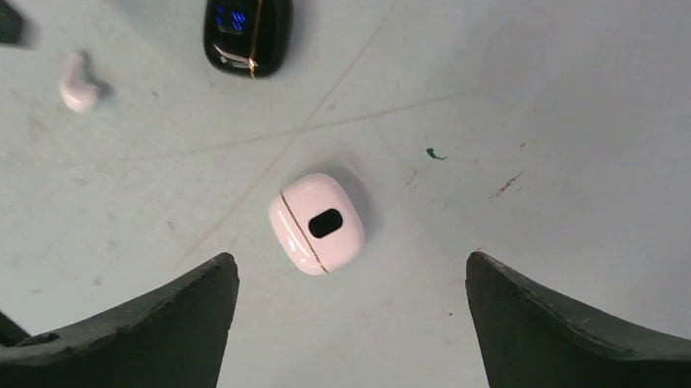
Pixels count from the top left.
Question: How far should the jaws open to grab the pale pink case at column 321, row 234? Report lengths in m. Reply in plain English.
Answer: The pale pink case at column 321, row 234 is approximately 0.044 m in width.

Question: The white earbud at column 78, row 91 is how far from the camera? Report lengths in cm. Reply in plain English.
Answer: From the lens, the white earbud at column 78, row 91 is about 22.8 cm away.

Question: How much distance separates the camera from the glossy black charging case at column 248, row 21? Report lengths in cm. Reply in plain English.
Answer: Measured from the camera, the glossy black charging case at column 248, row 21 is 21.1 cm away.

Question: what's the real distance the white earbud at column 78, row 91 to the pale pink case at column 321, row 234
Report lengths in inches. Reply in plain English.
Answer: The white earbud at column 78, row 91 and the pale pink case at column 321, row 234 are 6.1 in apart.

